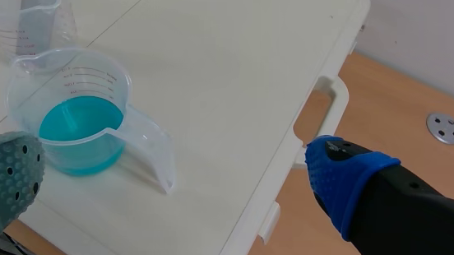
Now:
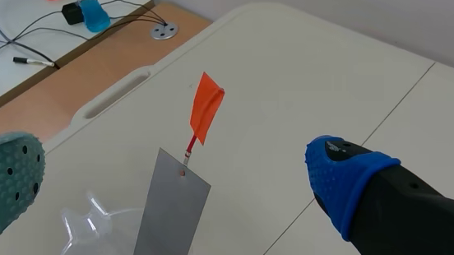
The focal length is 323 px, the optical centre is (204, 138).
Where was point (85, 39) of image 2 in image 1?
out of view
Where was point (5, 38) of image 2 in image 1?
out of view
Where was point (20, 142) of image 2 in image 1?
on the gripper
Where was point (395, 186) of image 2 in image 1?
on the gripper
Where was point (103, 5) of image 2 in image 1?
out of view
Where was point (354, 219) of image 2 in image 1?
on the gripper
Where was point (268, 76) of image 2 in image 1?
out of view
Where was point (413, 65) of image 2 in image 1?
out of view
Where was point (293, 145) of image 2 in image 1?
out of view
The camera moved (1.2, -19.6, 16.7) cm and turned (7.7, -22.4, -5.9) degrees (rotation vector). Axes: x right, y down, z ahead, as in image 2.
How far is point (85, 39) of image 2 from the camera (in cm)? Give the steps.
Match in image 1: out of view, so can't triangulate
Depth: about 87.9 cm
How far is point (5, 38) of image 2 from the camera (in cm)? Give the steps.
Match in image 1: out of view, so can't triangulate
Depth: about 94.9 cm
